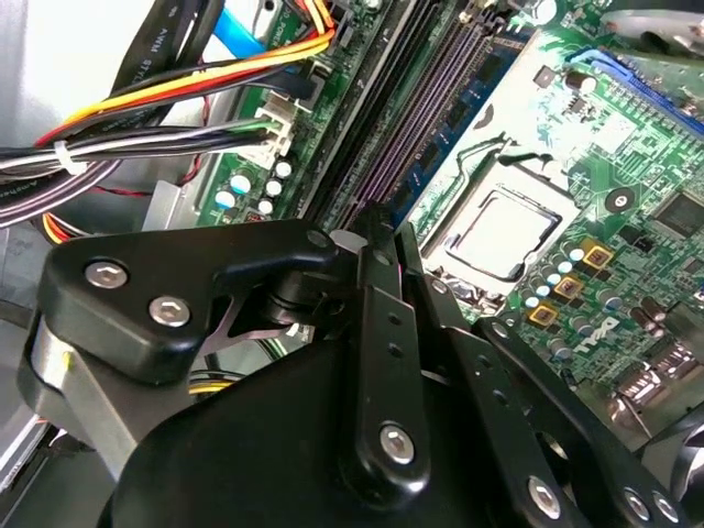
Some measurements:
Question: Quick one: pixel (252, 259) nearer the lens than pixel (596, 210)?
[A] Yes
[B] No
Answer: [A] Yes

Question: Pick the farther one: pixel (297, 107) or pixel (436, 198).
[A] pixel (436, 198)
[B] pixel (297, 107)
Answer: [A] pixel (436, 198)

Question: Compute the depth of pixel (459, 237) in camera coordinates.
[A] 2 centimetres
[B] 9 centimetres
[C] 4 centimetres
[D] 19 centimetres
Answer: [D] 19 centimetres

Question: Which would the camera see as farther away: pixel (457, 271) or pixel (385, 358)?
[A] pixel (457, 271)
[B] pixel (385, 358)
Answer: [A] pixel (457, 271)

